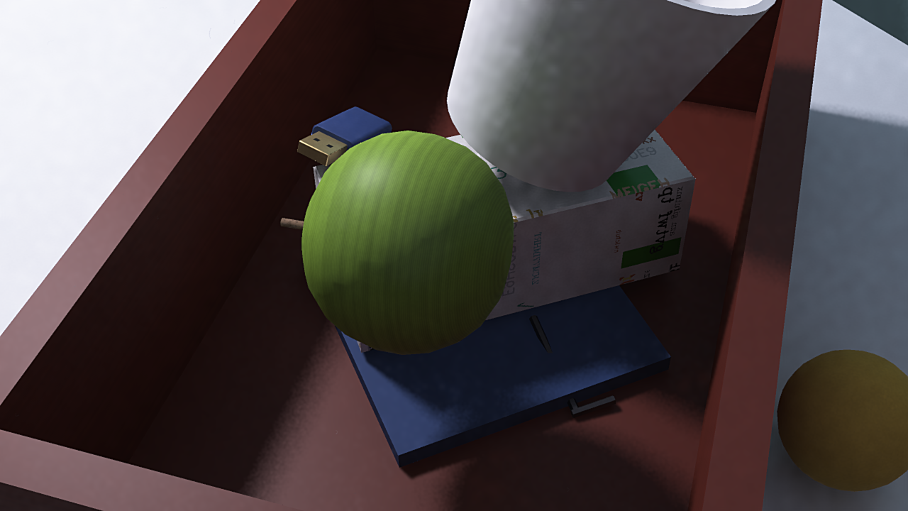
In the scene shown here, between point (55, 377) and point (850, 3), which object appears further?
point (850, 3)

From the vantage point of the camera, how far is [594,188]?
357mm

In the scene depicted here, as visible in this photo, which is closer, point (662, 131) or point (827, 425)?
point (827, 425)

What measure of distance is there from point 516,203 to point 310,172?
0.396ft

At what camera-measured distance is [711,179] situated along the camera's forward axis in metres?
0.434

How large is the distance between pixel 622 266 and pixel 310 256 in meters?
0.132

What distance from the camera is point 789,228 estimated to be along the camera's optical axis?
12.28 inches

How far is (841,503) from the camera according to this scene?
0.334 metres

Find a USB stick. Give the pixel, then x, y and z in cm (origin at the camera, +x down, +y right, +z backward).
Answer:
(341, 135), at (-4.1, -3.8, -36.7)

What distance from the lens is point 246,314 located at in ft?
1.274

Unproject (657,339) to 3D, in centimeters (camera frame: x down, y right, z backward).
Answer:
(2.9, 7.0, -36.8)

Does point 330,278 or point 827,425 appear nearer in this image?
point 330,278

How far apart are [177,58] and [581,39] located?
268 mm

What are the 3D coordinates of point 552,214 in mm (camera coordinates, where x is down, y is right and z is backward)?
(-13, 32, -350)

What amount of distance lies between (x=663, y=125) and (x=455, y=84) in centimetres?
14.6

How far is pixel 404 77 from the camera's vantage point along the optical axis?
0.486 m

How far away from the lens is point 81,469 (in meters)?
0.258

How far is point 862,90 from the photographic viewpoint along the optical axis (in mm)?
479
